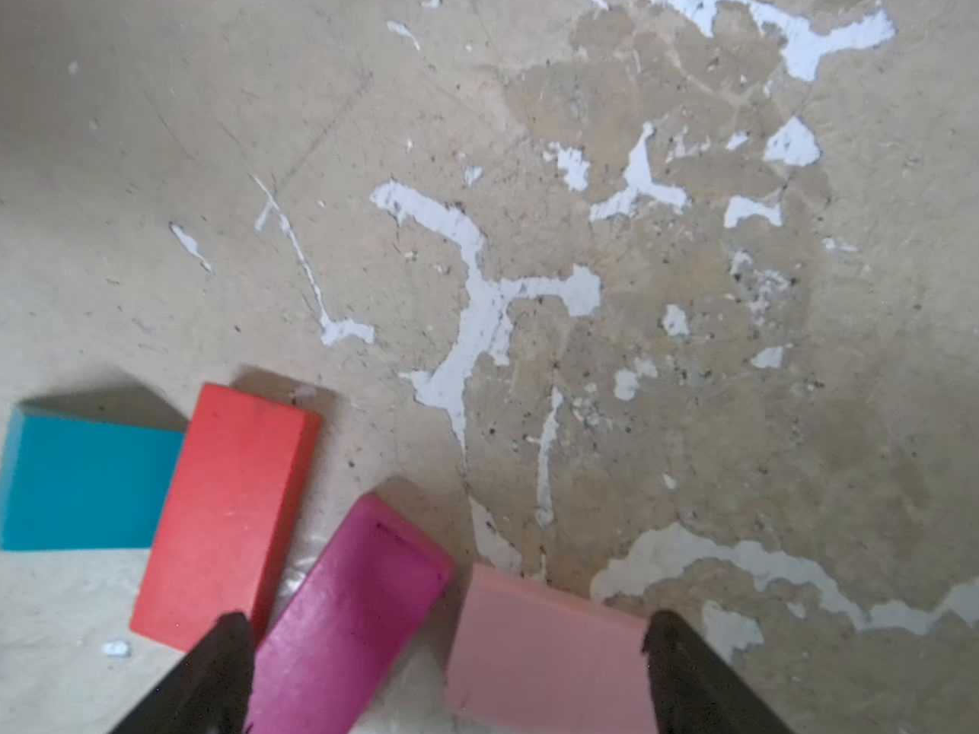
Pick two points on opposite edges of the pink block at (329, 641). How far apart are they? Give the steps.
Actual span ~ 2.9 cm
Edges: (284, 611), (385, 678)
Span in pixels = sqrt((385 - 284)**2 + (678 - 611)**2) = 121 px
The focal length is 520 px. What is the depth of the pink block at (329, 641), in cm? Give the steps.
Distance = focal length * actual span / span in pixels = 520 * 2.9 / 121 = 12.5 cm
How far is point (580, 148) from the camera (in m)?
0.152
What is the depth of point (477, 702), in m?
0.120
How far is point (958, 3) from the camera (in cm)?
15.2
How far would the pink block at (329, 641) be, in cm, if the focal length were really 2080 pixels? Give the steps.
Distance = focal length * actual span / span in pixels = 2080 * 2.9 / 121 = 49.9 cm
